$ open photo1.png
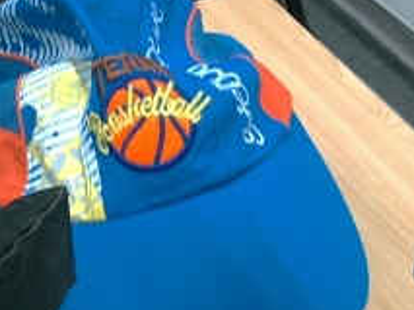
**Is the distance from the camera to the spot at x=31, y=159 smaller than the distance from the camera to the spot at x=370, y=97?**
Yes

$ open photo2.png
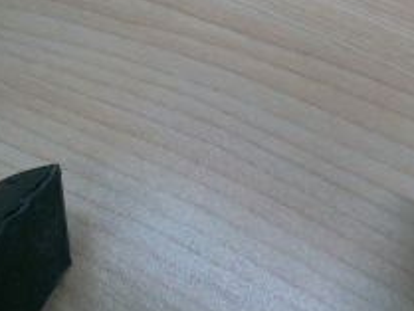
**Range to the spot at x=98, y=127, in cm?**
Approximately 11.7 cm

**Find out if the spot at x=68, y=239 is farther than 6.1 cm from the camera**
Yes

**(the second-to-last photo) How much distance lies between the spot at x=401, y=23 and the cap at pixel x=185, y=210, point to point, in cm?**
Approximately 159.0 cm

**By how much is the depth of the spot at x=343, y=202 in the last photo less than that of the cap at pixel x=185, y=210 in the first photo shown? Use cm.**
5.2 cm

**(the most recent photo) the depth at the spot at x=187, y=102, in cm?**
Approximately 12.1 cm

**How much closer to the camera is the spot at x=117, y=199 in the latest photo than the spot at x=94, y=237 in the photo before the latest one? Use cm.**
5.0 cm

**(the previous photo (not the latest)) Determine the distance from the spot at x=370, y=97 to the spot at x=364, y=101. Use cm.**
Approximately 1.1 cm

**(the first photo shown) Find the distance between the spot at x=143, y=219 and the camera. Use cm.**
Approximately 15.7 cm

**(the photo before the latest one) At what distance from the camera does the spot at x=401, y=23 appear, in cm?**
Approximately 150.7 cm

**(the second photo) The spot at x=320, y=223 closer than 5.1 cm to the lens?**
No

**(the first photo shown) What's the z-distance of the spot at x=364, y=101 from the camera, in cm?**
Approximately 53.6 cm

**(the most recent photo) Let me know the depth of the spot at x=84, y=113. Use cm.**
Approximately 12.0 cm

